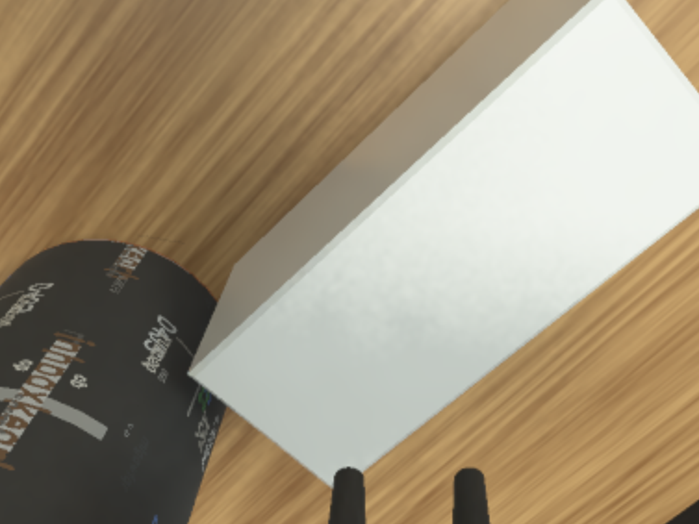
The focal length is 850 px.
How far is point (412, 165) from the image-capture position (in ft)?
0.510

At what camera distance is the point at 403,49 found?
204 millimetres

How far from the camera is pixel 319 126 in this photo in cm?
21.2

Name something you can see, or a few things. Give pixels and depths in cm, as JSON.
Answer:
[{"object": "block", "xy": [464, 224], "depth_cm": 15.8}]

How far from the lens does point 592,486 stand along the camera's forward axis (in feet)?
0.825

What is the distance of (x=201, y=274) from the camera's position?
23.0 cm
